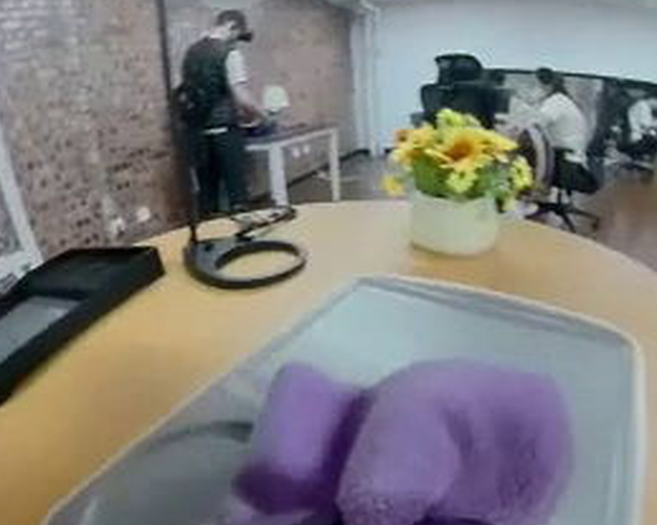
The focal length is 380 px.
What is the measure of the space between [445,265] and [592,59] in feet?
17.838

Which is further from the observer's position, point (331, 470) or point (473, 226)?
point (473, 226)

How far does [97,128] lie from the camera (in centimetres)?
229.1

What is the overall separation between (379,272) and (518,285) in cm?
16.6

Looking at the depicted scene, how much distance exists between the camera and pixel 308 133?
3074mm

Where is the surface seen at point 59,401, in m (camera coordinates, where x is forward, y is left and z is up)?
(0.306, 0.253, -0.120)

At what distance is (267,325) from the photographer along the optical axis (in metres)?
0.378

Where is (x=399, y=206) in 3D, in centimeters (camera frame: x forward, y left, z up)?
(69.6, -12.9, 10.4)

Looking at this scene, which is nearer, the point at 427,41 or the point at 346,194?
the point at 346,194

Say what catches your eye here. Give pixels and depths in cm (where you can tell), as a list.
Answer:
- tray (577,356)
- purple cloth (402,473): 8.8 cm

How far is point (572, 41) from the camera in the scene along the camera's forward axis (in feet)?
13.332

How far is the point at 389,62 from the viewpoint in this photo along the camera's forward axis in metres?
5.183

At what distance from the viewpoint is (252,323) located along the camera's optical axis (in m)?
0.385

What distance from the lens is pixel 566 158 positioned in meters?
2.318

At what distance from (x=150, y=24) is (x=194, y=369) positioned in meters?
3.121

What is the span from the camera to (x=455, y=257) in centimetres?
48.2

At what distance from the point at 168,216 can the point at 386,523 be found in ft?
10.159

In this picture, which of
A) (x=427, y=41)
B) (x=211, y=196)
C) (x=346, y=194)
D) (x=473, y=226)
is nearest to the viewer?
(x=473, y=226)
